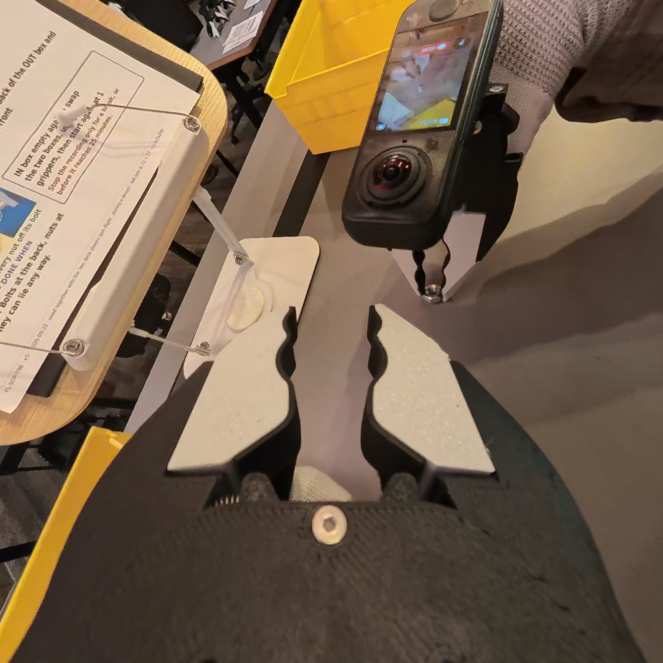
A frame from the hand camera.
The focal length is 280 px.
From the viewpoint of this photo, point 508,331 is 9.4 in away.
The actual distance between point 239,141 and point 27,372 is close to 131.6 in.
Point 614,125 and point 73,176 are 18.2 in apart.
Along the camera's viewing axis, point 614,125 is 10.1 in out.
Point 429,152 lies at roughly 4.2 in from the camera.
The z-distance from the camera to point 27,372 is 7.3 in.
